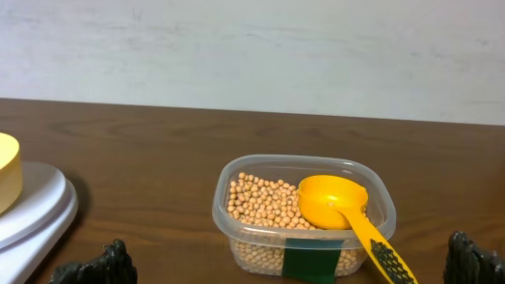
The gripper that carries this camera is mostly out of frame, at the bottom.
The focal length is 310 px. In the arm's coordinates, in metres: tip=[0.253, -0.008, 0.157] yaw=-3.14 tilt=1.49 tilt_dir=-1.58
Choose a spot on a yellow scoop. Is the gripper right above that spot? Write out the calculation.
Yellow scoop: at (332, 196)
Spot straight below the gripper: below the image
Gap right in the image ≈ 0.048 m
Gap up in the image ≈ 0.167 m
Image right, in the arm's axes = (cos(yaw), sin(yaw)) = (cos(-3.14), sin(-3.14)) = (-1.000, -0.002)
Image up, in the arm's axes = (-sin(yaw), cos(yaw)) = (0.002, -1.000)
Move = gap right × image right + gap up × image up = 0.048 × (-1.000, -0.002) + 0.167 × (0.002, -1.000) = (-0.048, -0.167) m
New position = tip + move = (0.253, -0.008) + (-0.048, -0.167) = (0.205, -0.175) m
Distance to move = √((-0.048)² + (-0.167)²) = 0.174 m
Lined up (within 0.02 m)? 0.174 ≥ 0.02, so no
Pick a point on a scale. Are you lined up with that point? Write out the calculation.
Scale: at (19, 236)
Spot straight below the gripper: below the image
Gap right in the image ≈ -0.221 m
Gap up in the image ≈ 0.134 m
Image right, in the arm's axes = (cos(yaw), sin(yaw)) = (cos(-3.14), sin(-3.14)) = (-1.000, -0.002)
Image up, in the arm's axes = (-sin(yaw), cos(yaw)) = (0.002, -1.000)
Move = gap right × image right + gap up × image up = -0.221 × (-1.000, -0.002) + 0.134 × (0.002, -1.000) = (0.221, -0.134) m
New position = tip + move = (0.253, -0.008) + (0.221, -0.134) = (0.474, -0.142) m
Distance to move = √(0.221² + (-0.134)²) = 0.258 m
Lined up (within 0.02 m)? 0.258 ≥ 0.02, so no
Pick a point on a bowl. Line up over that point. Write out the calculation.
Bowl: at (0, 186)
Spot straight below the gripper: below the image
Gap right in the image ≈ -0.236 m
Gap up in the image ≈ 0.151 m
Image right, in the arm's axes = (cos(yaw), sin(yaw)) = (cos(-3.14), sin(-3.14)) = (-1.000, -0.002)
Image up, in the arm's axes = (-sin(yaw), cos(yaw)) = (0.002, -1.000)
Move = gap right × image right + gap up × image up = -0.236 × (-1.000, -0.002) + 0.151 × (0.002, -1.000) = (0.236, -0.151) m
New position = tip + move = (0.253, -0.008) + (0.236, -0.151) = (0.489, -0.159) m
Distance to move = √(0.236² + (-0.151)²) = 0.280 m
Lined up before moving (within 0.02 m)? 0.280 ≥ 0.02, so no
